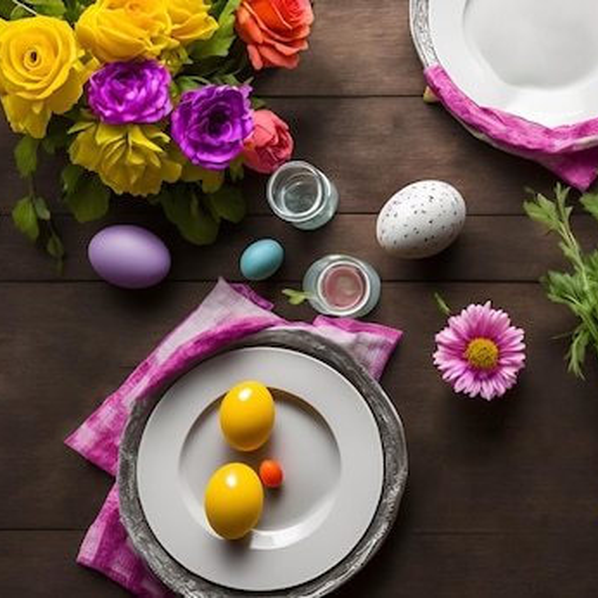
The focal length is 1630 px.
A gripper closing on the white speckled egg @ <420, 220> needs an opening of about 6 cm.
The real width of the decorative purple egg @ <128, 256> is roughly 5 cm.
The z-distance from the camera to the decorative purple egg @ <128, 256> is 127 cm.
